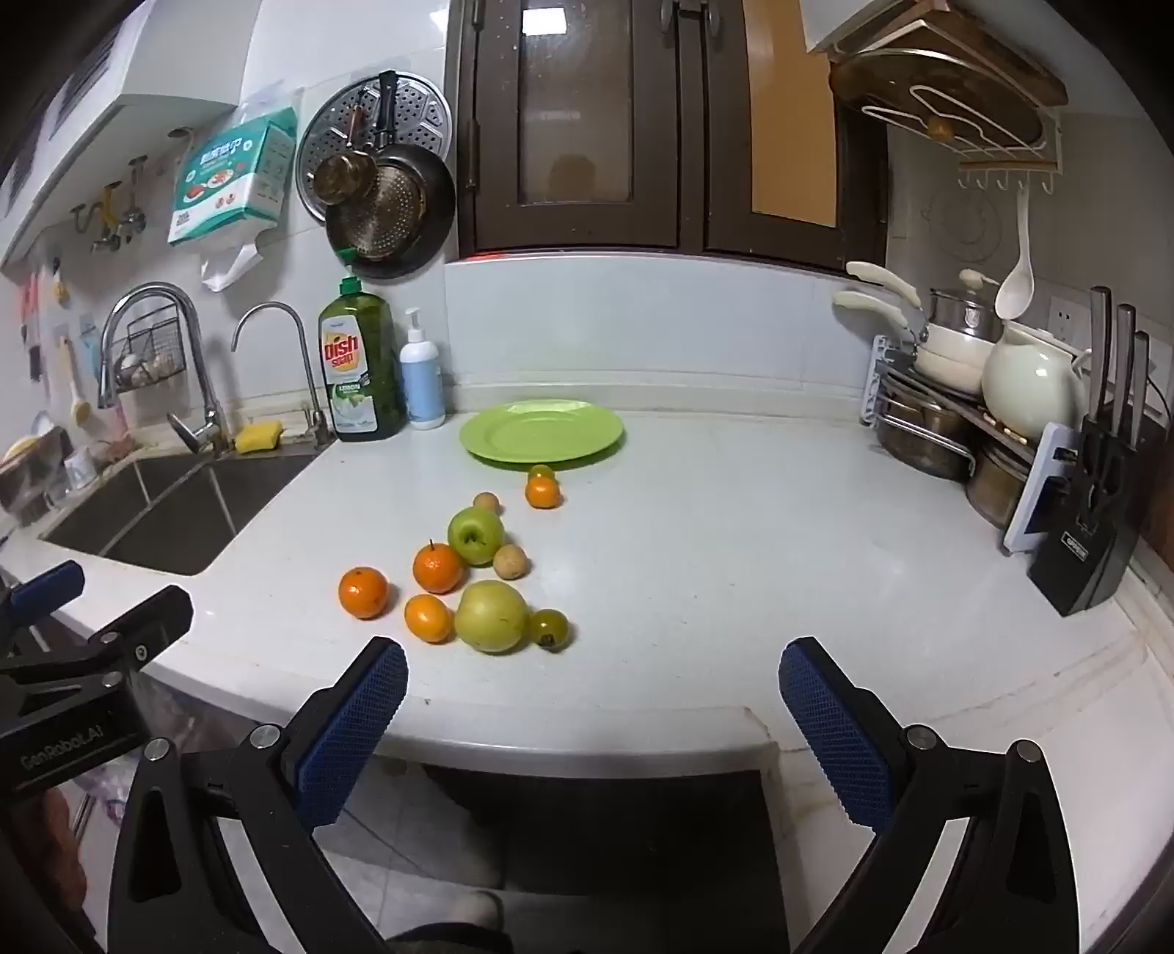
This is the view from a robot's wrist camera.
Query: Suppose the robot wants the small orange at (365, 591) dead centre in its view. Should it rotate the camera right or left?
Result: left
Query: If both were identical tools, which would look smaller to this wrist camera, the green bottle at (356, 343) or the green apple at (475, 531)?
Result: the green bottle
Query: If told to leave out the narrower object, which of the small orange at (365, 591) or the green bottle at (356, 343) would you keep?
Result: the green bottle
